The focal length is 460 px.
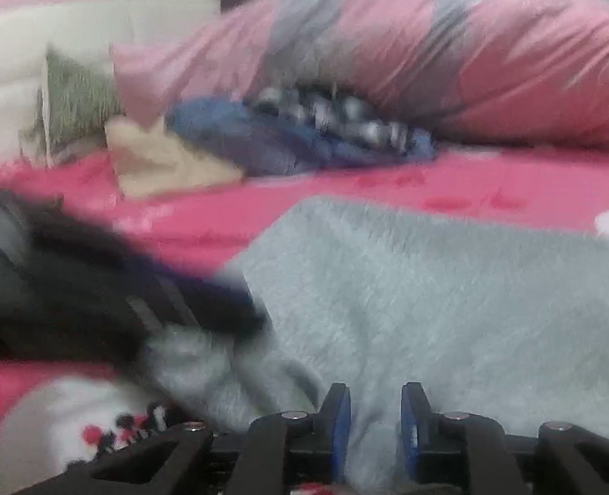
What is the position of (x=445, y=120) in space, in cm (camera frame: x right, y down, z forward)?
(23.2, -21.9, 74.3)

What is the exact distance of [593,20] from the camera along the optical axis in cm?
55.2

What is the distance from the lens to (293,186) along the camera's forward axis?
59.6 centimetres

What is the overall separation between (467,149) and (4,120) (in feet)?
3.40

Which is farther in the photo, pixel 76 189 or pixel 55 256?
pixel 76 189

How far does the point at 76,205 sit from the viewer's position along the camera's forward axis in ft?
2.00

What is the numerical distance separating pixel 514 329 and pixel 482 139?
63.0cm

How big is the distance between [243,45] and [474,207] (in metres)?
0.56

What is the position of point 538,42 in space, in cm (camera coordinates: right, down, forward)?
(34.0, -32.2, 59.3)

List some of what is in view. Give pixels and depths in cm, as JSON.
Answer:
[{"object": "grey garment", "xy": [538, 331], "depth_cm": 19.1}]

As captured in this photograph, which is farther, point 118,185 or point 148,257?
point 118,185

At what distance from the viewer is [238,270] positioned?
283mm

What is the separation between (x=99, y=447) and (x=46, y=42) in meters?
1.16

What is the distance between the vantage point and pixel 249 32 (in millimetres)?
802

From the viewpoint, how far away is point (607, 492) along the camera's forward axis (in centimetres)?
5.1

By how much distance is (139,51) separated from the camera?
2.696 ft

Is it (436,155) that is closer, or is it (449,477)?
(449,477)

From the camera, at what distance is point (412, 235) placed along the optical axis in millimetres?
300
